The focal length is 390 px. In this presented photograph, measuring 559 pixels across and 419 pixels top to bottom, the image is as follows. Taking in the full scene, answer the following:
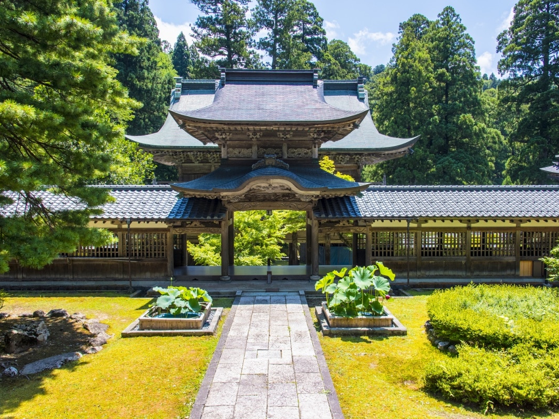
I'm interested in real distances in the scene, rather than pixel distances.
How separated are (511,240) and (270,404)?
40.0ft

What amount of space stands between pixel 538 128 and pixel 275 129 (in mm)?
25245

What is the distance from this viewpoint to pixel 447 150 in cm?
3115

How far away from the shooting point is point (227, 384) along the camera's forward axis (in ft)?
21.5

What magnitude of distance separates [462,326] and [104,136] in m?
8.00

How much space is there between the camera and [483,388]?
5.79 metres

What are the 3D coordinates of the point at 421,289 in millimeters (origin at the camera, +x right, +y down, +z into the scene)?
(4846, 2740, 13525)

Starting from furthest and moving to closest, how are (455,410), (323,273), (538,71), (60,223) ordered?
(538,71) > (323,273) > (60,223) > (455,410)

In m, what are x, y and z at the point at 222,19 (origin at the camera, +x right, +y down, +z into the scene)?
(-5.43, -18.19, 37.59)

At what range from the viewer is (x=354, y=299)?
30.1 feet

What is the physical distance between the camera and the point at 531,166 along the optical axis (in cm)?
2905

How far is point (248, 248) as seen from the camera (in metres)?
16.3

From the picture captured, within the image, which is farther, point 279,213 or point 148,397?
point 279,213

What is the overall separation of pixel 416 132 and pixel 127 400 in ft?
101

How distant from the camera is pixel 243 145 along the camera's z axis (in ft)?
48.0

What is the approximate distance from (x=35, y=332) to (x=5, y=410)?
2848 mm

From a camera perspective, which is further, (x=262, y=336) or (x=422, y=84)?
(x=422, y=84)

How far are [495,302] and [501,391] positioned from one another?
3495 millimetres

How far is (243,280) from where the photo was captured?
46.2ft

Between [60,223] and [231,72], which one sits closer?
[60,223]

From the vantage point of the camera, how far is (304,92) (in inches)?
618

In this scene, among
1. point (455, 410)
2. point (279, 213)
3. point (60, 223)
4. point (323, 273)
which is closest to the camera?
point (455, 410)

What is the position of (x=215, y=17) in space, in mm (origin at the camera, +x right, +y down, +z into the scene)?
(-6141, -18592, 37989)
